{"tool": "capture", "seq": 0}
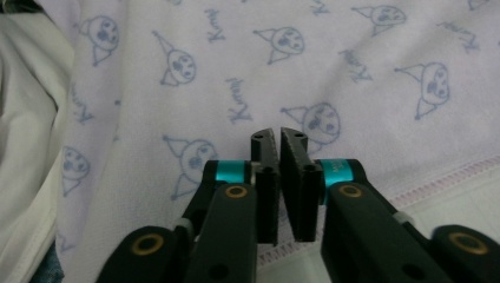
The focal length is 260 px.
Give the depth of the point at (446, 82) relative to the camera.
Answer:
17.6 centimetres
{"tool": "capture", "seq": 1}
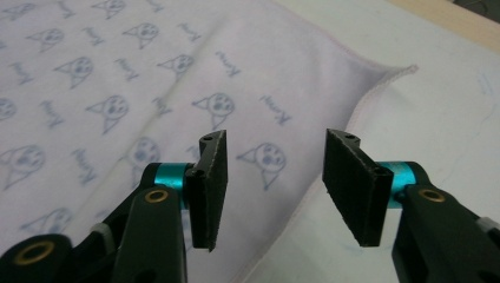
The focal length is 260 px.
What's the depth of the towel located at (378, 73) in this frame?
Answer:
19.2 centimetres
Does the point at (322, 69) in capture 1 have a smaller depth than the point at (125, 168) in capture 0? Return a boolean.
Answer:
False
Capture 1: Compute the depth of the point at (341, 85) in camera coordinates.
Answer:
18.6 centimetres
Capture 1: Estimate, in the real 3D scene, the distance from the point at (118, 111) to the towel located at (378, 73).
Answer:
19.0 centimetres
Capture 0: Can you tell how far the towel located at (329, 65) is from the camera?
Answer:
17.7 centimetres
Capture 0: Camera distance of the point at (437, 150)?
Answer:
16.5 centimetres
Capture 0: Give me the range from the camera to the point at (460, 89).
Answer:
17.6 centimetres
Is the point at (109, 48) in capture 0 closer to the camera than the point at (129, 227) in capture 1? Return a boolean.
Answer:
False
